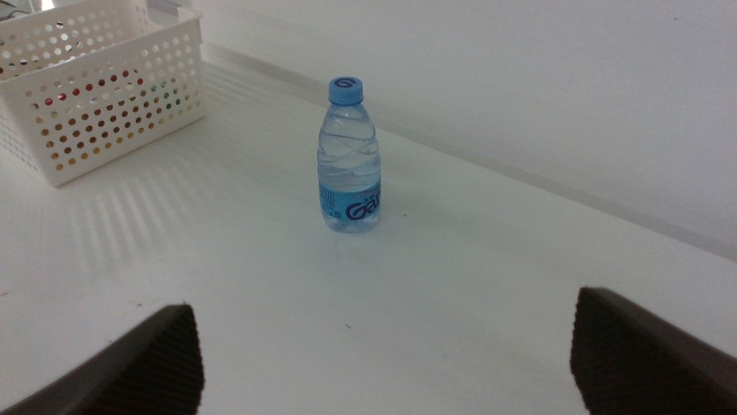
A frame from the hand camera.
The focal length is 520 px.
**The bottle at [349, 161] — how wide is it in reality (m)?**
Approx. 0.063 metres

**i need the depth for the white perforated dustbin at [104, 93]
[m]**
Approx. 0.626 metres

**Depth of the bottle at [349, 161] from the viewer (m)?**
Approx. 0.511 metres

